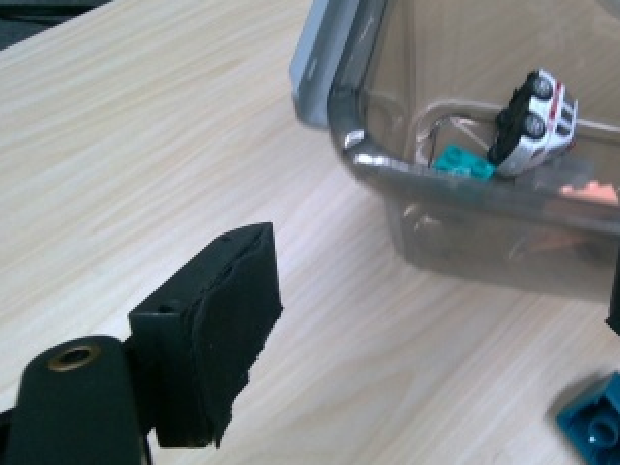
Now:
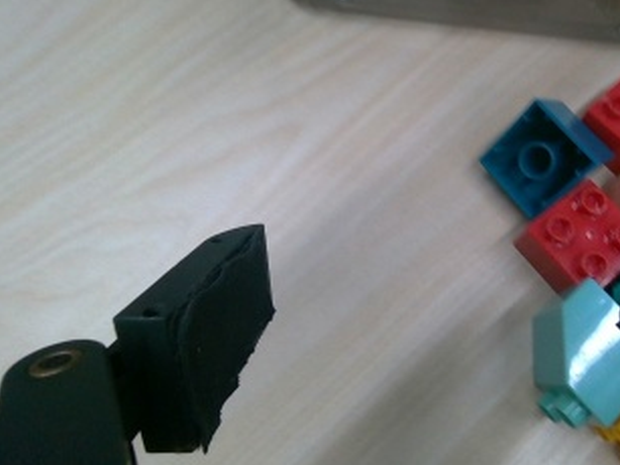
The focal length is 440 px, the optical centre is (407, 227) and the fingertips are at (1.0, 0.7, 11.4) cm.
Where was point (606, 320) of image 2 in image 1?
out of view
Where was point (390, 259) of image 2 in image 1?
out of view
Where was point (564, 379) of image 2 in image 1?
out of view
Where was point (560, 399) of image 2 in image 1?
out of view
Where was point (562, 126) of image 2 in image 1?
out of view
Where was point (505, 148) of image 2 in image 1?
[578, 418]
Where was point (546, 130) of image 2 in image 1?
[609, 411]
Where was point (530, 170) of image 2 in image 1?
[596, 437]
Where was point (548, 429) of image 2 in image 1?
out of view
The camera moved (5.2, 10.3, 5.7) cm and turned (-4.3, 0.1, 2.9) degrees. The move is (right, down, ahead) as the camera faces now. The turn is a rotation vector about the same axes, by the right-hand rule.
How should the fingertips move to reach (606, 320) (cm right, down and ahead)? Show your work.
Same point in image 1: out of view, so can't triangulate
Estimated depth ≈ 12.9 cm
Right of the camera = (x − centre x) × depth ÷ focal length = (606 − 407) × 12.9 ÷ 440 = 5.8 cm
Down from the camera = (y − centre y) × depth ÷ focal length = (320 − 227) × 12.9 ÷ 440 = 2.7 cm
Offset = (right, down, depth) − fingertips = (5.8, 2.7, 12.9) − (1.0, 0.7, 11.4) = (4.8, 2.0, 1.5) cm
Is that point where the fingertips would close? no
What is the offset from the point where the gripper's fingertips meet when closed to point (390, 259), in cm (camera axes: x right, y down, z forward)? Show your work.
Same point in image 1: out of view, so can't triangulate
Estimated depth ≈ 16.7 cm
Right of the camera = (x − centre x) × depth ÷ focal length = (390 − 407) × 16.7 ÷ 440 = -0.6 cm
Down from the camera = (y − centre y) × depth ÷ focal length = (259 − 227) × 16.7 ÷ 440 = 1.2 cm
Offset = (right, down, depth) − fingertips = (-0.6, 1.2, 16.7) − (1.0, 0.7, 11.4) = (-1.6, 0.5, 5.3) cm
Is that point where the fingertips would close? no
